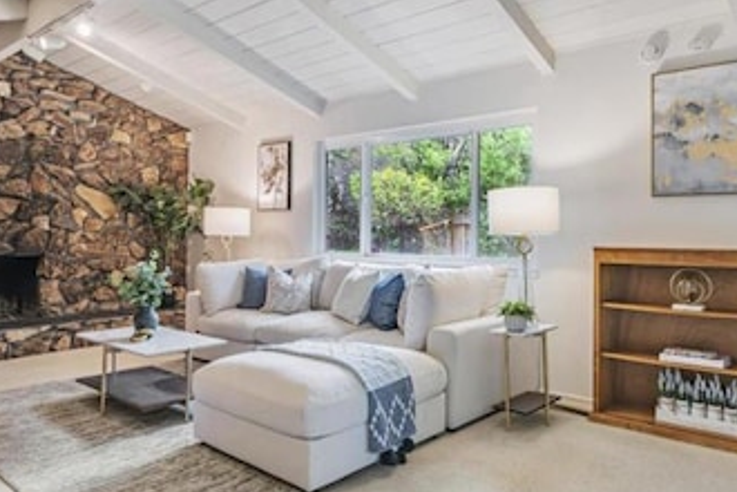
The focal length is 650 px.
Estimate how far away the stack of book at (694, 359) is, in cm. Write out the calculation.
Endpoints: (658, 353), (732, 362)
Actual size ≈ 39.9 cm
Size in pixels = sqrt((732 - 658)^2 + (362 - 353)^2) = 75 px
Depth = focal length * actual size / size in pixels = 650 * 39.9 / 75 = 345.8 cm
